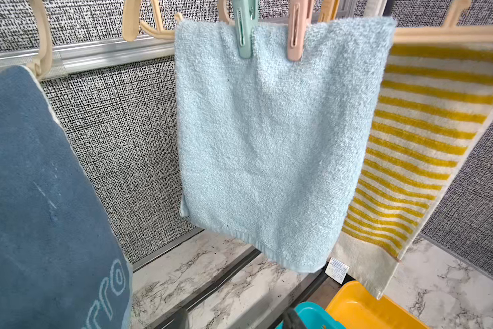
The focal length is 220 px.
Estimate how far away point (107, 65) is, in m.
0.377
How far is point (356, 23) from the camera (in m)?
0.172
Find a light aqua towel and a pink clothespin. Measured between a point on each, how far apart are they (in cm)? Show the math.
Light aqua towel: at (275, 119), depth ≈ 23.7 cm
Pink clothespin: at (303, 7), depth ≈ 17.5 cm
Offset in the image plane ≈ 6.4 cm
Depth offset = 23.7 - 17.5 = 6.2 cm
Total distance = sqrt(offset in the image plane^2 + depth offset^2) = sqrt(6.4^2 + 6.2^2) = 8.9 cm
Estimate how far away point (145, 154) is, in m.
0.508
